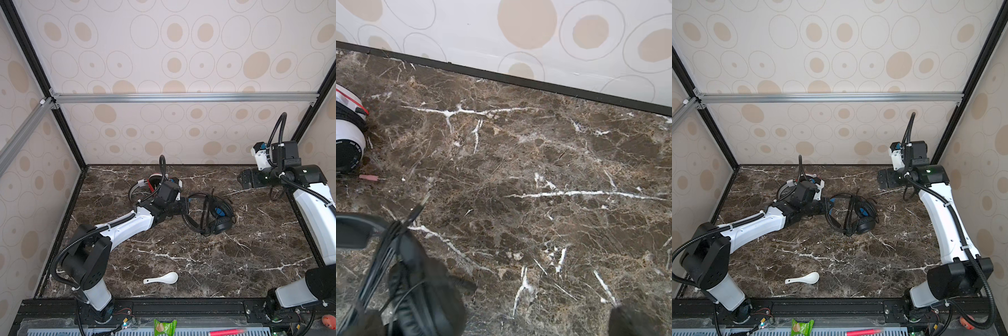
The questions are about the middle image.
Operator: Which direction and how far sideways to align the fingertips with the pink plug seen at x=368, y=177? A rough figure will do.
Robot: Relative to the jaws, the side-to-side position of the pink plug seen at x=368, y=177 is 0.23 m to the left.
Operator: how far till the fingertips are even with the pink plug seen at x=368, y=177
A rough figure will do.
Robot: The along-axis distance from the fingertips to the pink plug seen at x=368, y=177 works out to 0.33 m.
